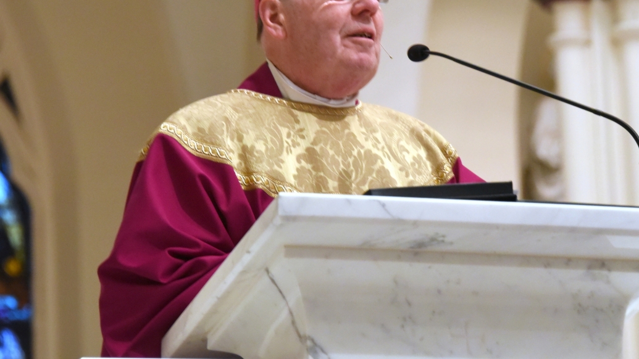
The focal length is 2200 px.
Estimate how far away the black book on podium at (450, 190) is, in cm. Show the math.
Endpoints: (366, 191), (513, 190)
Physical span ≈ 24.9 cm
Span in pixels = √((513 − 366)² + (191 − 190)²) = 147 px
Distance = focal length × physical span / span in pixels = 2200 × 24.9 / 147 = 372.7 cm
